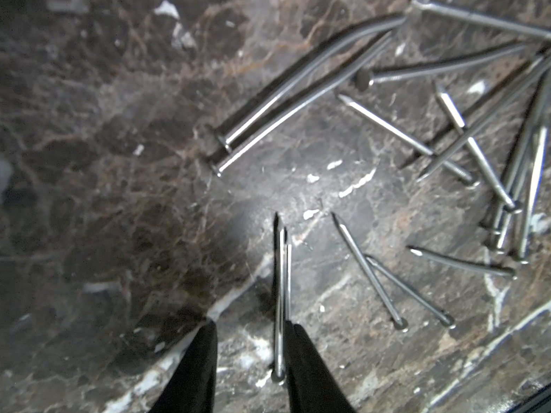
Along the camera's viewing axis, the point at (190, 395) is 6.1 centimeters out.
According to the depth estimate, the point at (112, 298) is 7.7 centimeters from the camera.
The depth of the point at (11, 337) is 6.9 centimeters.
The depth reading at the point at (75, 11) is 5.1 centimeters.
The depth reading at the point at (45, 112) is 5.5 centimeters.
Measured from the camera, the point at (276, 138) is 7.9 centimeters away.
